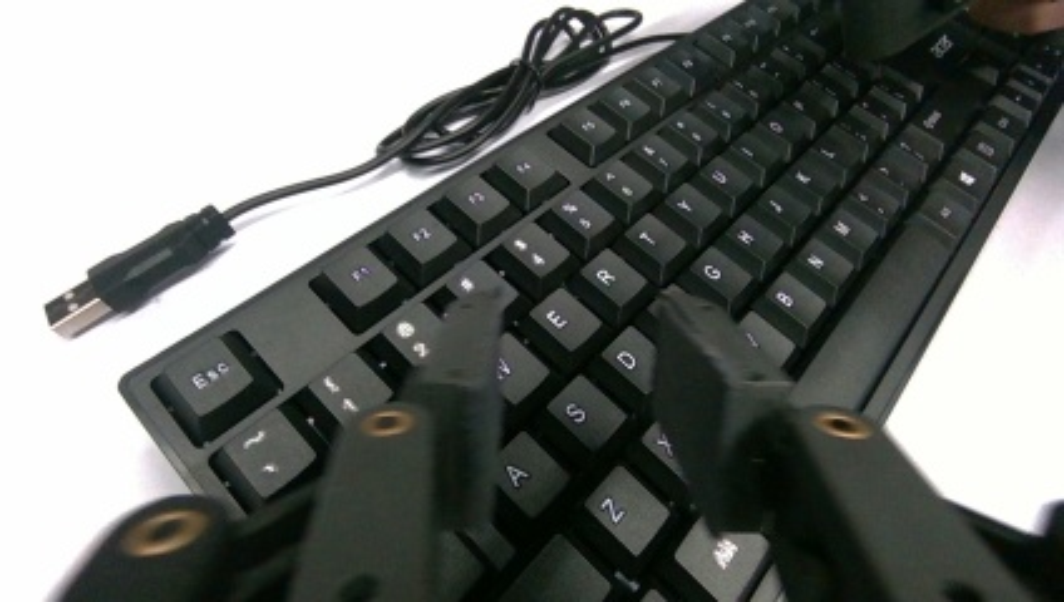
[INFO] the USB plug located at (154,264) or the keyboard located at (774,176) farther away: the keyboard
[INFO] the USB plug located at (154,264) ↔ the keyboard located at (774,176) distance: 7 in
